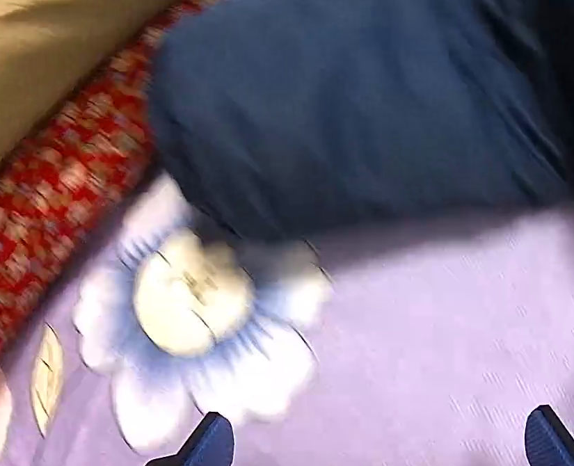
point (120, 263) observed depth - 270 mm.
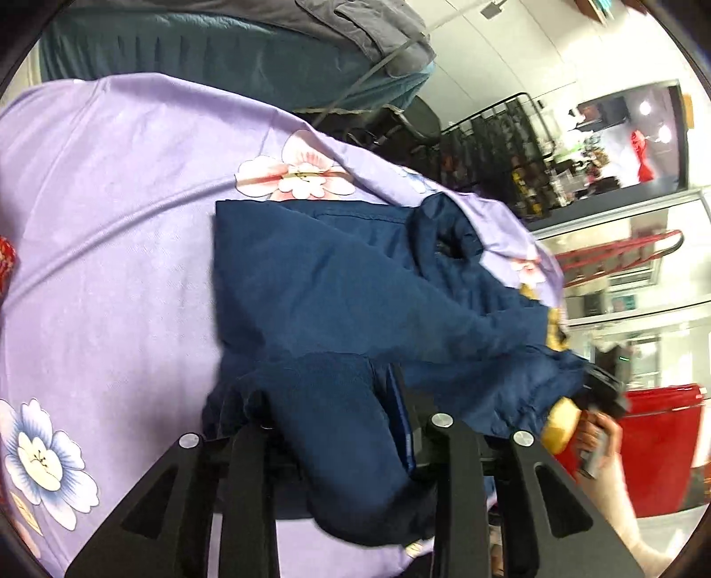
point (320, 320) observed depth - 249 mm.
